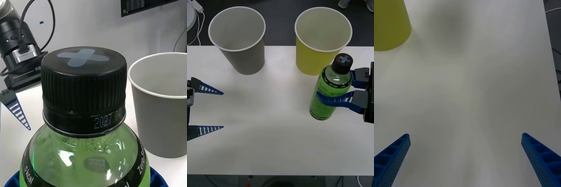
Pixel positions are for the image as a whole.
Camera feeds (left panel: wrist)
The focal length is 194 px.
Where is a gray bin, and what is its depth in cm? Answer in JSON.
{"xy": [171, 110], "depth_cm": 40.7}
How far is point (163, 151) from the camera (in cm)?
51.8
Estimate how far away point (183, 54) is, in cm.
51.3
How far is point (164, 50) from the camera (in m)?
2.234
